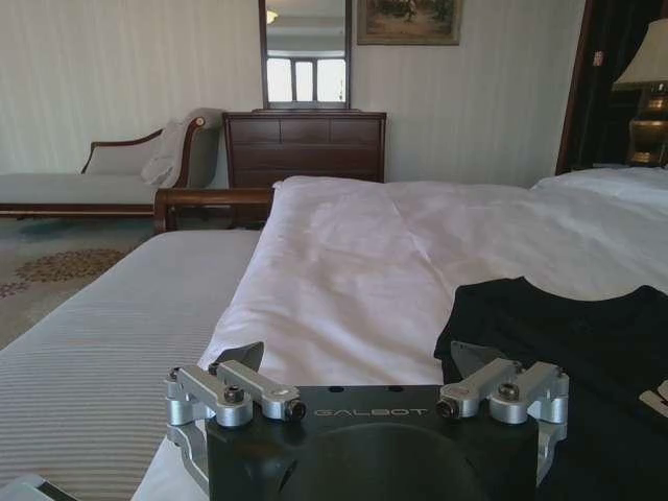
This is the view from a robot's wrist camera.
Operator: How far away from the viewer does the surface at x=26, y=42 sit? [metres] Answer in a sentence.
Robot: From where the picture was taken, the surface at x=26, y=42 is about 3.03 meters away.
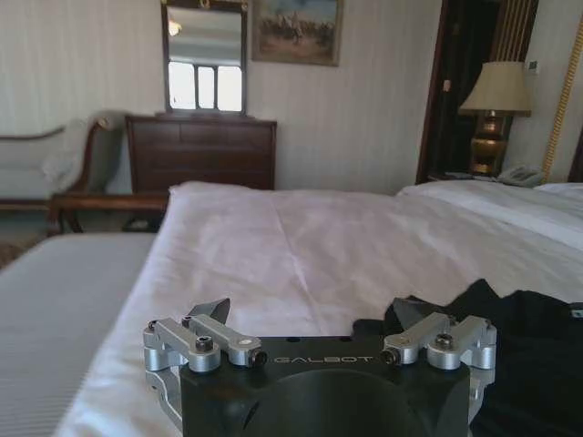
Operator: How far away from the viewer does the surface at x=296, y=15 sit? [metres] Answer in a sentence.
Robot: From where the picture was taken, the surface at x=296, y=15 is about 3.07 meters away.
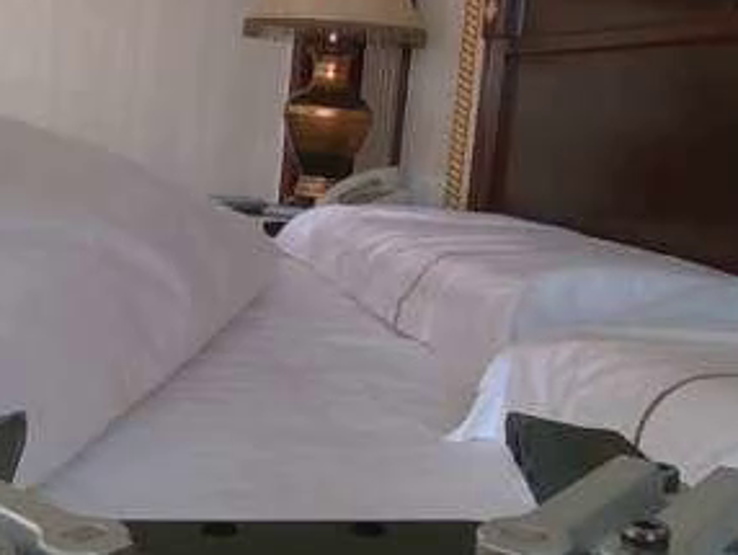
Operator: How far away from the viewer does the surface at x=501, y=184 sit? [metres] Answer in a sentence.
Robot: From where the picture was taken, the surface at x=501, y=184 is about 1.91 meters away.
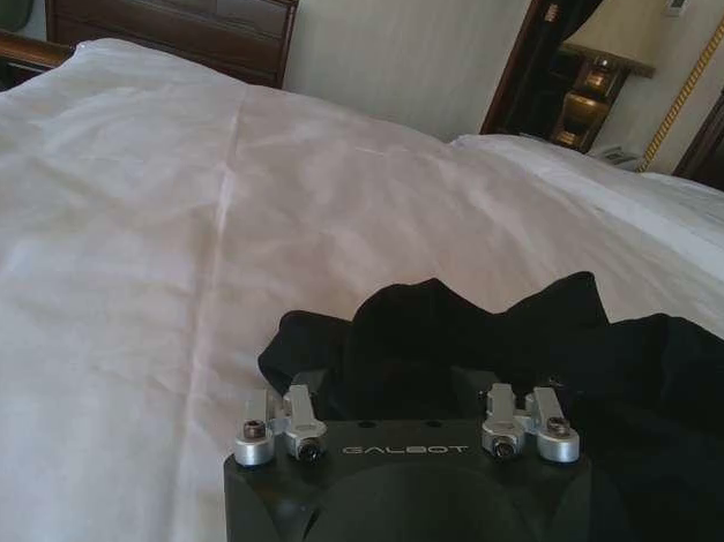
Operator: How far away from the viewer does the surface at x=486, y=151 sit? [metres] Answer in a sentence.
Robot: From where the picture was taken, the surface at x=486, y=151 is about 1.38 meters away.
